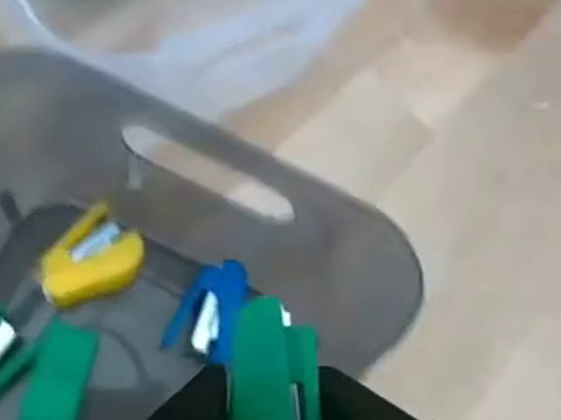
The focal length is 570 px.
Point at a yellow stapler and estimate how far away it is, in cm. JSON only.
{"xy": [91, 262], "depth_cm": 20.3}
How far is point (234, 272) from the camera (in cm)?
21.6
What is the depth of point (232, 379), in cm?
9.8
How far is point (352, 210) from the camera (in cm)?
16.2
